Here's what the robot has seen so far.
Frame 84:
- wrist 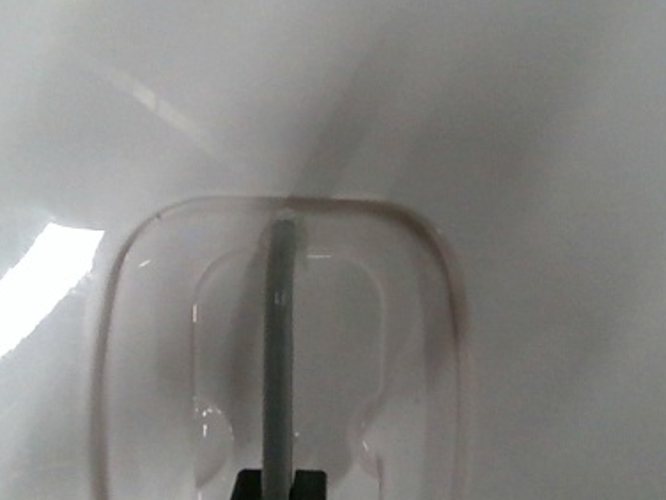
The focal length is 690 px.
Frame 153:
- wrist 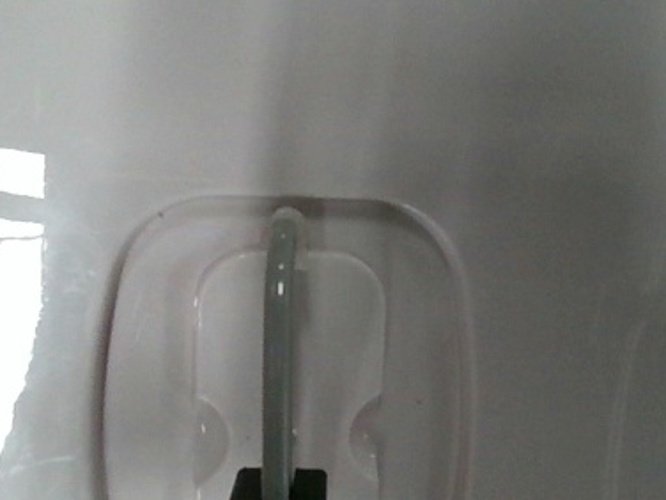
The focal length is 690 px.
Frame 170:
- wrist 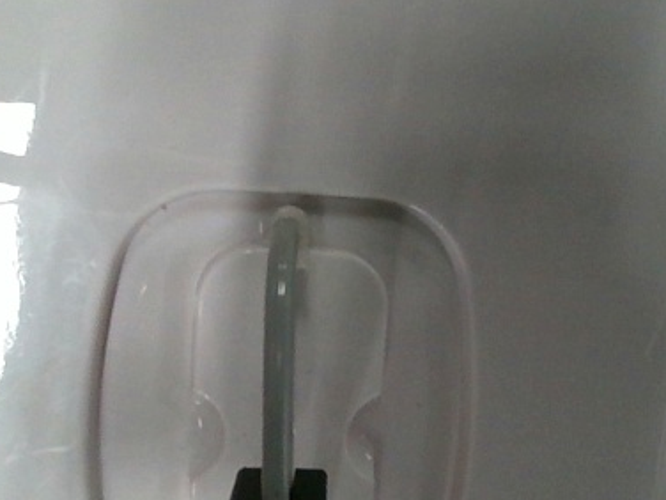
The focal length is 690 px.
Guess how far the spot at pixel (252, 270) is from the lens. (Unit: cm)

about 19.8 cm

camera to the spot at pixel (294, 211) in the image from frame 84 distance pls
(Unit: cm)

about 19.2 cm

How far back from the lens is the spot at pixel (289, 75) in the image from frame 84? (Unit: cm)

about 18.5 cm

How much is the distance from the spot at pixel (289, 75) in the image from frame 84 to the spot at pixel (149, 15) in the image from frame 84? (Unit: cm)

about 3.9 cm

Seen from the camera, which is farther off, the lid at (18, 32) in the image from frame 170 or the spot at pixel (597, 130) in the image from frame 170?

the spot at pixel (597, 130) in the image from frame 170

